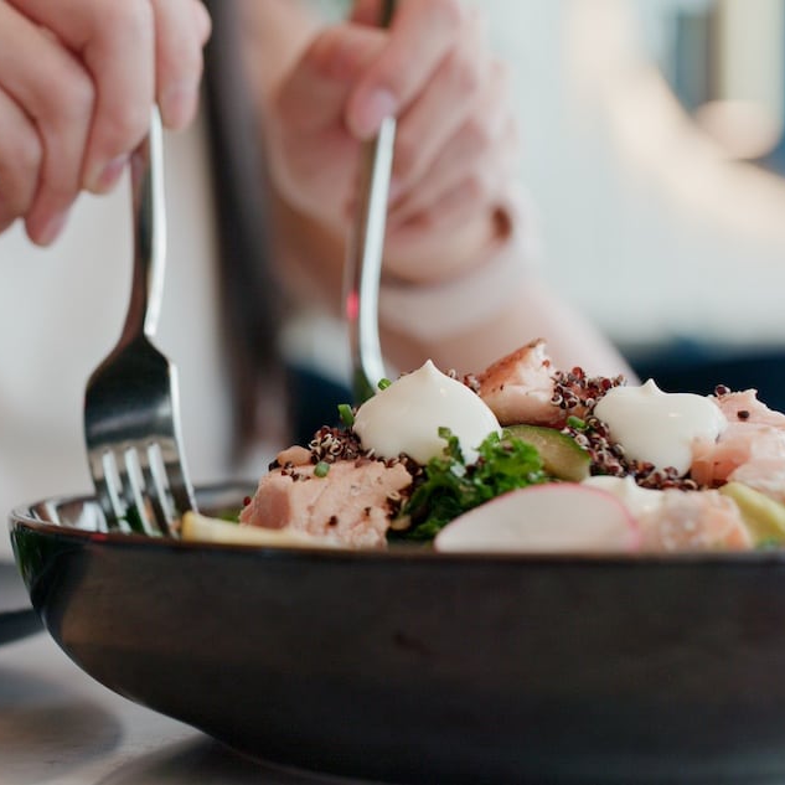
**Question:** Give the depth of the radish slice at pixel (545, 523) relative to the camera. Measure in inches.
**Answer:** approximately 16.1 inches

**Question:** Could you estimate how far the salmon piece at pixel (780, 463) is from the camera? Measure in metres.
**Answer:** approximately 0.456 metres

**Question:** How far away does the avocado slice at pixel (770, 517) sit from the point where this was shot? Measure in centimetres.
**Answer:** approximately 43.3 centimetres

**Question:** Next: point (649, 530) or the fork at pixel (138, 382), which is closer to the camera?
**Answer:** point (649, 530)

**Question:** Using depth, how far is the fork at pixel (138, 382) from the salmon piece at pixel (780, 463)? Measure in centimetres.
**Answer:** approximately 19.2 centimetres

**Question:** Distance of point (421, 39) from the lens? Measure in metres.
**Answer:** approximately 0.722 metres

